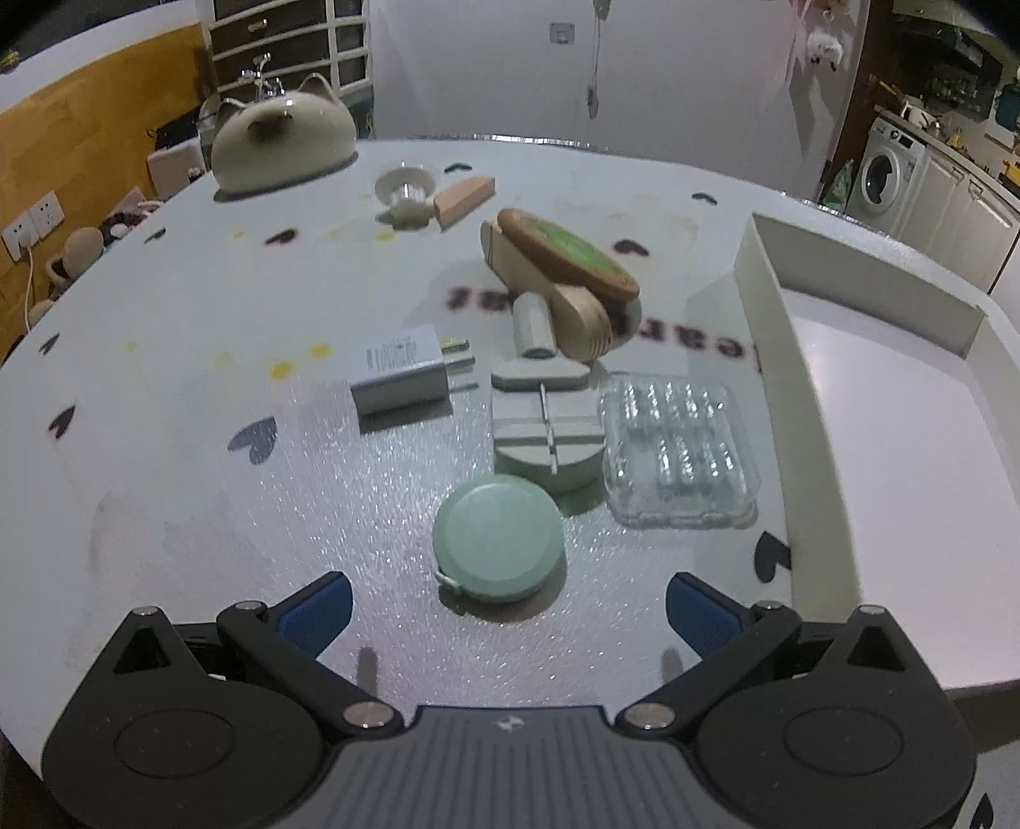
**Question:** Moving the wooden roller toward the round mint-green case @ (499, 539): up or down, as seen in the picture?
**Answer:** Down.

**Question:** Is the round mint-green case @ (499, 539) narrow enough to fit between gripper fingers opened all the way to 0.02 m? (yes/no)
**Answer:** No.

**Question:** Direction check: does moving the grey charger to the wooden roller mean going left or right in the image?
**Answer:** Right.

